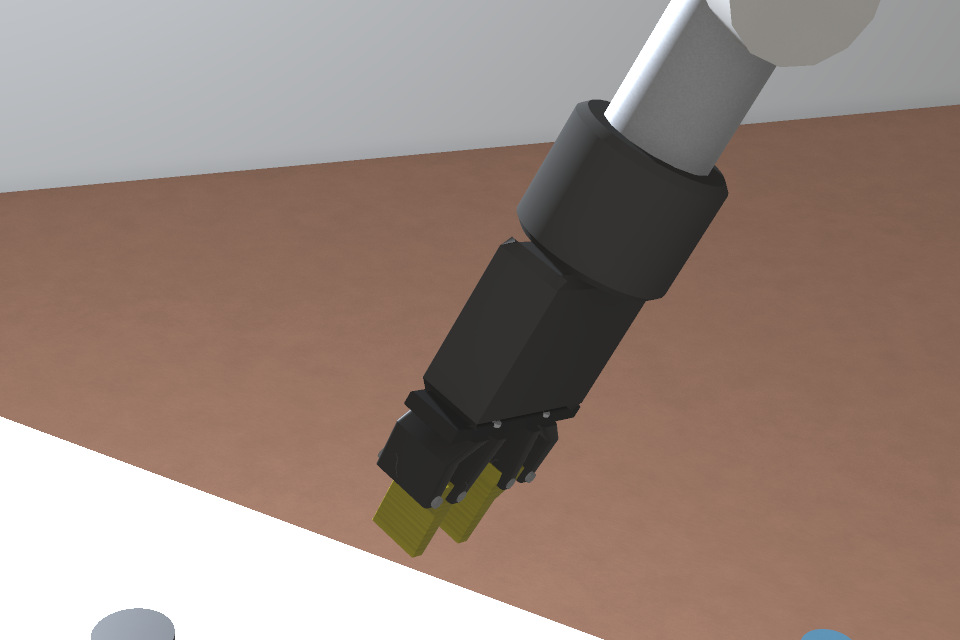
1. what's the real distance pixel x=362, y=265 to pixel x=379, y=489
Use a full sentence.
The Euclidean distance from pixel x=362, y=265 to pixel x=379, y=489 measures 82 centimeters.
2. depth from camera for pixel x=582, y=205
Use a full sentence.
The camera depth at pixel x=582, y=205 is 55 centimeters.
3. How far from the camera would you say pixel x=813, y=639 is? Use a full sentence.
Pixel x=813, y=639 sits 91 centimeters from the camera.
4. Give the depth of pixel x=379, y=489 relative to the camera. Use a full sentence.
The camera is separated from pixel x=379, y=489 by 280 centimeters.
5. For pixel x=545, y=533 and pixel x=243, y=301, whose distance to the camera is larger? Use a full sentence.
Between pixel x=545, y=533 and pixel x=243, y=301, the more distant from the lens is pixel x=243, y=301.
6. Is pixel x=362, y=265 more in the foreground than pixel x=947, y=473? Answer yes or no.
No
